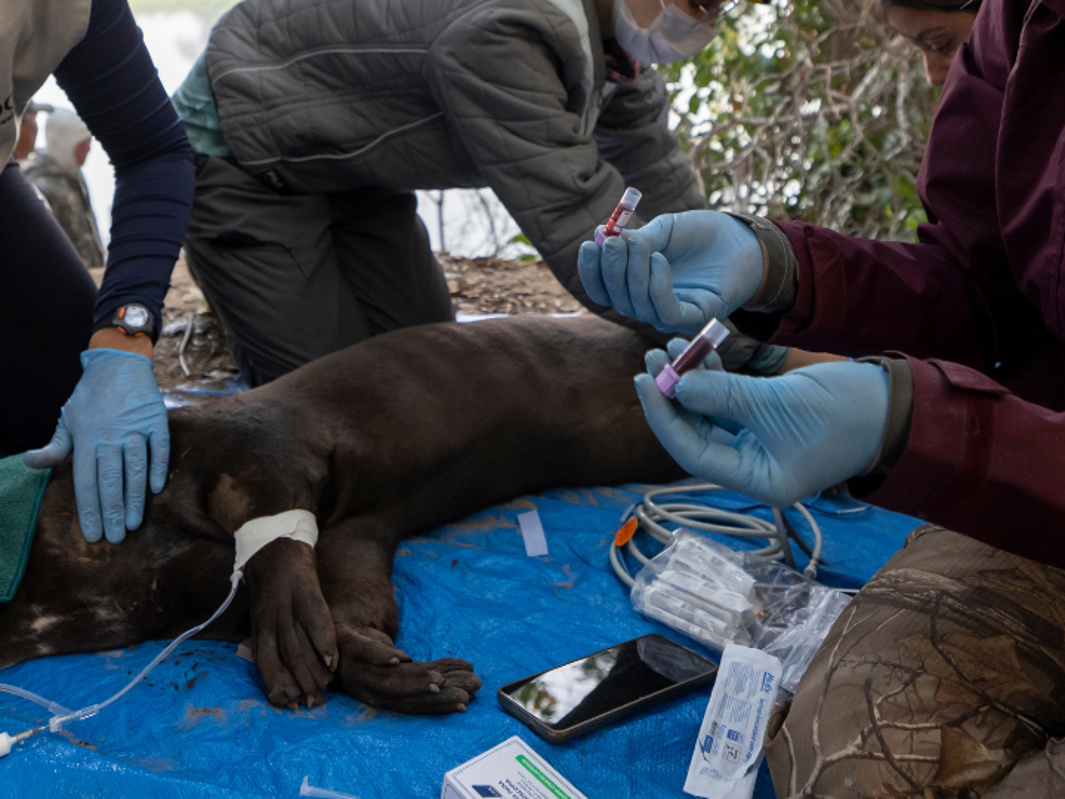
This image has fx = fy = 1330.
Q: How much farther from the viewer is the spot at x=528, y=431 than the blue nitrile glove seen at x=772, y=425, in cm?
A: Approximately 57.4cm
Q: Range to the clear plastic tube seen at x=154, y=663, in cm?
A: Approximately 102.1cm
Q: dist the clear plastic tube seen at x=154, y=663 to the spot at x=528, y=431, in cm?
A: Approximately 46.7cm
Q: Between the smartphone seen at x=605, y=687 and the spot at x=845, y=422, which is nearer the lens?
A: The spot at x=845, y=422
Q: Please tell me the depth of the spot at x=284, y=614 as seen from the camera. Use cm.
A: Approximately 102.7cm
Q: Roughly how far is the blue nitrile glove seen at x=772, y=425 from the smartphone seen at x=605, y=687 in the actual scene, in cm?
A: Approximately 31.1cm
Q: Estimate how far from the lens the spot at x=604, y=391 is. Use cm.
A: Approximately 136.3cm
